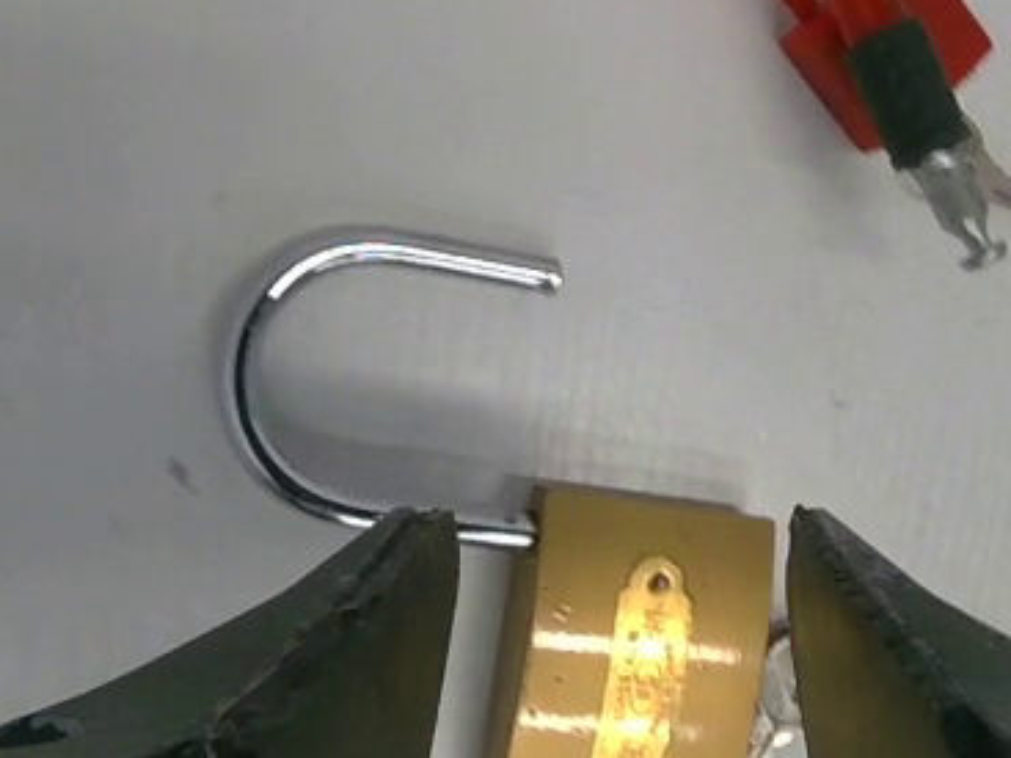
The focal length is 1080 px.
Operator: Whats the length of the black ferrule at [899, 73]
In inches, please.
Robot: That's around 1.0 in.
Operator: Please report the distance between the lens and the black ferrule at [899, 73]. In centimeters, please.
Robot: Around 20.2 cm.
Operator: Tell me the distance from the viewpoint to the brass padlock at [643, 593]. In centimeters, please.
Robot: It's 20.4 cm away.
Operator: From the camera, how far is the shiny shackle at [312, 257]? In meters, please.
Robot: The shiny shackle at [312, 257] sits about 0.195 m away.
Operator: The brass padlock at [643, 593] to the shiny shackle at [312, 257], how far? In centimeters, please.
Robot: Somewhere around 8.7 cm.
